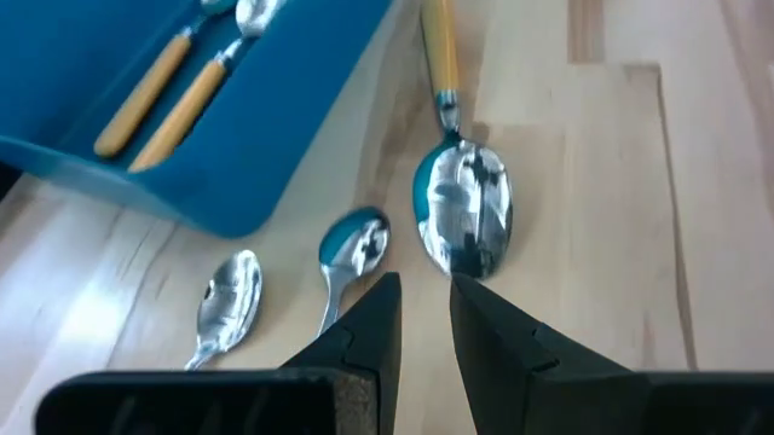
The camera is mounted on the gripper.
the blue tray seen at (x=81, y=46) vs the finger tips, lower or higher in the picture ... higher
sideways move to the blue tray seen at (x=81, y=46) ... left 0.209m
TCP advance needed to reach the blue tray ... 0.175m
